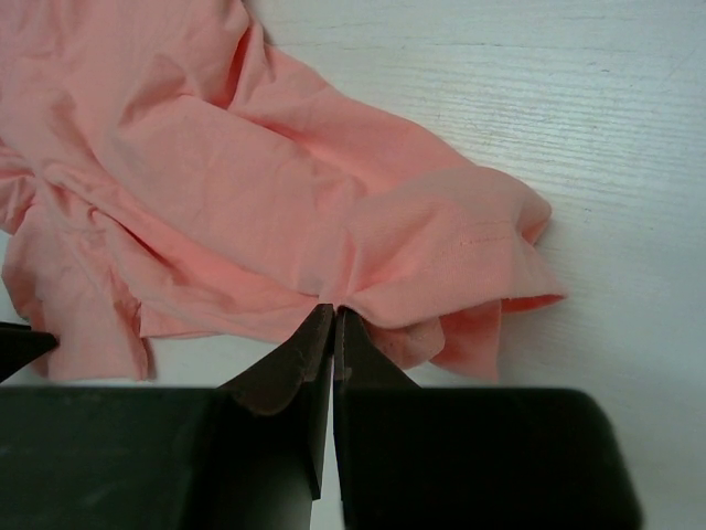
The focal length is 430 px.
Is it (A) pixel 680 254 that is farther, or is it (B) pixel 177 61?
(B) pixel 177 61

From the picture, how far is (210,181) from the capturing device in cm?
26.6

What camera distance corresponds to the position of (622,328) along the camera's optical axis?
0.646 ft

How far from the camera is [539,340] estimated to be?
0.21 meters

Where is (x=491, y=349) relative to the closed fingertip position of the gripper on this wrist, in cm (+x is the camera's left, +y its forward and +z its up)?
(-7.1, 5.3, -2.0)

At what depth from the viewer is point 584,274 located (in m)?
0.20

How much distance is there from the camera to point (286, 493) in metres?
0.07

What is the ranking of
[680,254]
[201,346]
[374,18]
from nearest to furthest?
[680,254] < [374,18] < [201,346]

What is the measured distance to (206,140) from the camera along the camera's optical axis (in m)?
0.27

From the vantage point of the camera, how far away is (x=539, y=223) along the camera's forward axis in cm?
19.9

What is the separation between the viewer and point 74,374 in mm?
372

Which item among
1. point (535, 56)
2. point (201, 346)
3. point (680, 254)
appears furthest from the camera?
point (201, 346)

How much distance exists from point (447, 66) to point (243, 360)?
22.4 cm

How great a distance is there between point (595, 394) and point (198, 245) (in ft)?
0.81

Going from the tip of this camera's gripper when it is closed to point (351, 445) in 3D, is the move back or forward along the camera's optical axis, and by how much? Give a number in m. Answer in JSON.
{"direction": "back", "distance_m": 0.109}

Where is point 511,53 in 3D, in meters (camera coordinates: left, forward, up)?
(-0.079, 0.215, 0.110)

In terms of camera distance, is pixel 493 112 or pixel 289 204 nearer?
pixel 493 112

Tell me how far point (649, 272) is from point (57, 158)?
397 millimetres

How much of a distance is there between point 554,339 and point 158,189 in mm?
252

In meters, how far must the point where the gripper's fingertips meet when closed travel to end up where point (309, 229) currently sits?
0.10

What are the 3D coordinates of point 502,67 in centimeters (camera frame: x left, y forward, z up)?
(-7.6, 21.8, 10.3)

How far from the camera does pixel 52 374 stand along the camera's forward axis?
0.38m

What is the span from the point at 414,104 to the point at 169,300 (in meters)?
0.20

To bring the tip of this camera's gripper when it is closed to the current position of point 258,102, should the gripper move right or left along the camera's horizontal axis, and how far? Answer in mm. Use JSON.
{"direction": "left", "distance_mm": 51}

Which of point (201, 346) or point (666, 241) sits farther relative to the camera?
point (201, 346)

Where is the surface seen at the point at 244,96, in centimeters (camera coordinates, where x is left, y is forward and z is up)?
(6.8, 26.7, 10.9)
